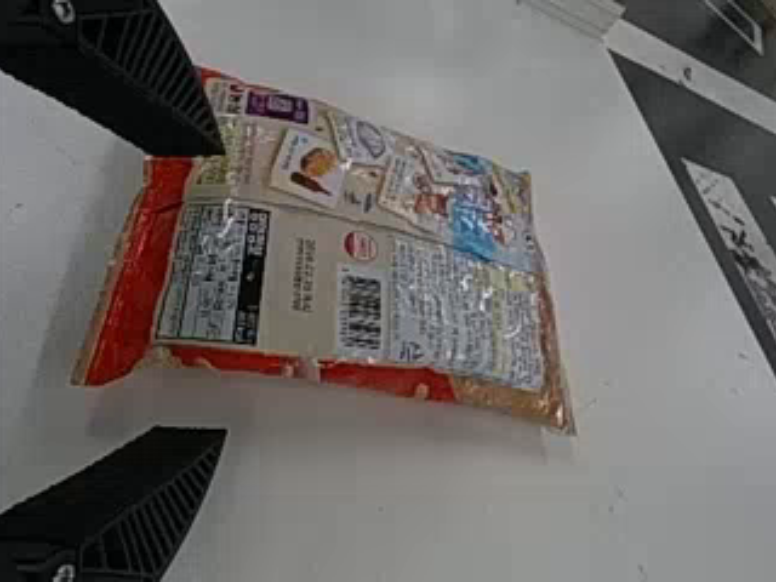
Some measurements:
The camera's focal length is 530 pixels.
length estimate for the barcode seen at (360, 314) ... 35 millimetres
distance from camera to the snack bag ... 219 millimetres
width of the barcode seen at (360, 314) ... 18 millimetres
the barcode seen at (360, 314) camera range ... 216 millimetres
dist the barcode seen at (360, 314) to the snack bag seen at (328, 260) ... 26 millimetres
